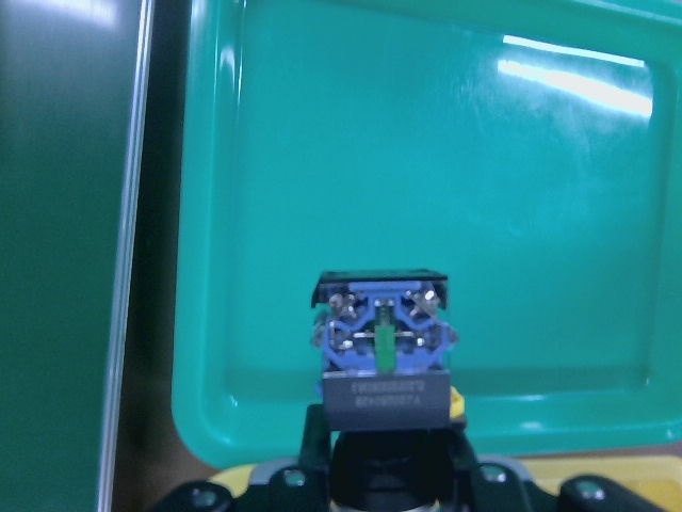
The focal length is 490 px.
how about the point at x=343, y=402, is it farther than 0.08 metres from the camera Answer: yes
